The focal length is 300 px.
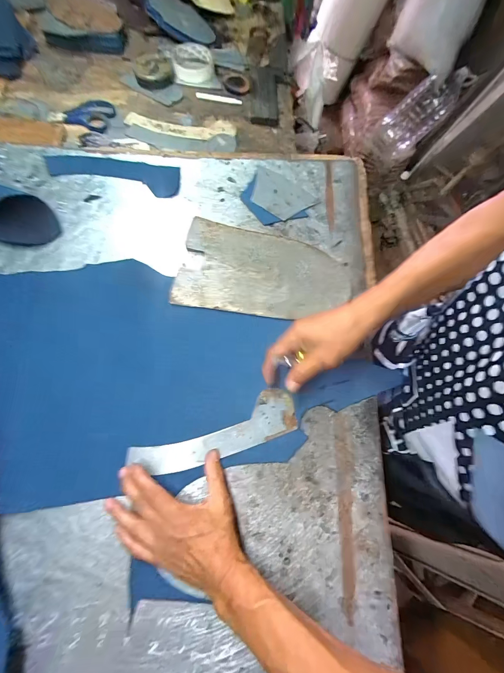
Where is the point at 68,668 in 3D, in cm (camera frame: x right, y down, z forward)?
(-19.0, 34.3, 31.2)

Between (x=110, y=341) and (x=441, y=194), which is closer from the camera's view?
(x=110, y=341)

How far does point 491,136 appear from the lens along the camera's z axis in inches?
59.26

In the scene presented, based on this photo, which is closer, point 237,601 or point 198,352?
point 237,601

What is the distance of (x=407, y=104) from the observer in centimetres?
136.9

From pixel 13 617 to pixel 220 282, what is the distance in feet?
1.49

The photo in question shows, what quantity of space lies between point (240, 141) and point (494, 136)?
5.479 feet

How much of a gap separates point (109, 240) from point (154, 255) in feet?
0.26

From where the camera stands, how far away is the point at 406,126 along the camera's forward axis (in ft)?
4.70

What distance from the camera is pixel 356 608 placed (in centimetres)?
34.5

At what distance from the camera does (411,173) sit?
149.9cm

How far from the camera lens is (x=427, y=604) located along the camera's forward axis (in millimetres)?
1072

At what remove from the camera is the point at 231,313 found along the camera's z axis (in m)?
0.44

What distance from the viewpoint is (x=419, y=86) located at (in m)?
1.33

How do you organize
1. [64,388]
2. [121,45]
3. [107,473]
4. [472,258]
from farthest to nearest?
1. [121,45]
2. [64,388]
3. [107,473]
4. [472,258]

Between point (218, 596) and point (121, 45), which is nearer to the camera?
point (218, 596)

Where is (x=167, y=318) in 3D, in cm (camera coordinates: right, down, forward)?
(-12.2, -2.6, 43.2)

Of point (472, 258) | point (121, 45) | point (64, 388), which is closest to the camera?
point (472, 258)

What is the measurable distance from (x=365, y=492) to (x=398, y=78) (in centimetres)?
192.8

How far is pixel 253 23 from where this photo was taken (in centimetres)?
71.8

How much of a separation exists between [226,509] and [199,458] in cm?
6.8

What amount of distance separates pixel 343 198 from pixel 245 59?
0.45m

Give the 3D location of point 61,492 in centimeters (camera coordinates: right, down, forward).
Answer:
(-22.9, 18.7, 36.2)
